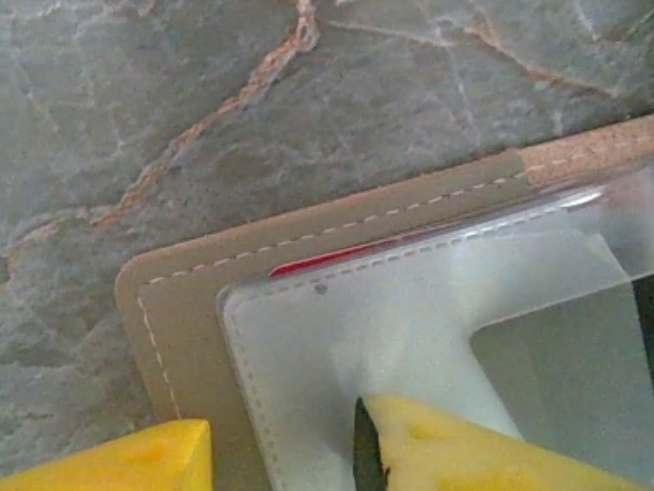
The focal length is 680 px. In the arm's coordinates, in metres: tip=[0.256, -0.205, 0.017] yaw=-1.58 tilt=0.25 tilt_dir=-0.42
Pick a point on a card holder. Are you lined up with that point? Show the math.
Card holder: pixel (178, 304)
Going straight down, the gripper lands at: (280, 416)
Offset right in the picture ≈ -0.014 m
Offset up in the picture ≈ 0.017 m
Picture right, in the arm's axes = (cos(yaw), sin(yaw)) = (cos(-1.58), sin(-1.58)) = (-0.009, -1.000)
Picture up, in the arm's axes = (-sin(yaw), cos(yaw)) = (1.000, -0.009)
Move = offset right * picture right + offset up * picture up = -0.014 * (-0.009, -1.000) + 0.017 * (1.000, -0.009) = (0.017, 0.014) m
Target = tip + move = (0.256, -0.205) + (0.017, 0.014) = (0.273, -0.191) m
Length of the move = sqrt(0.017^2 + 0.014^2) = 0.022 m
Lined up (within 0.02 m)? 0.022 >= 0.02, so no
